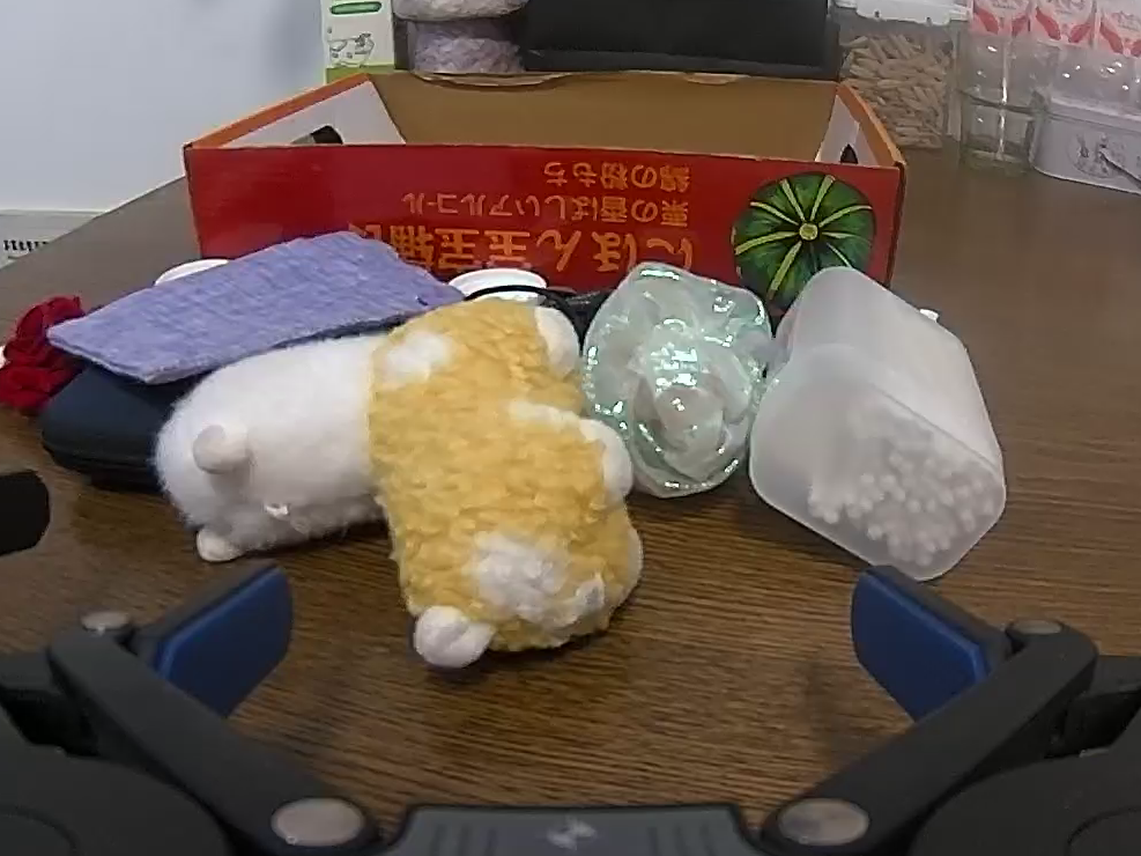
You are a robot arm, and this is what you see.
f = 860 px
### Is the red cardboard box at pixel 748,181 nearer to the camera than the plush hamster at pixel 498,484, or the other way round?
The plush hamster

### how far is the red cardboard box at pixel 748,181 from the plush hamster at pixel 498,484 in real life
20.1 cm

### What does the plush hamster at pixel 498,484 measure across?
6.1 cm

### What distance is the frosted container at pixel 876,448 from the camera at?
20.6 cm

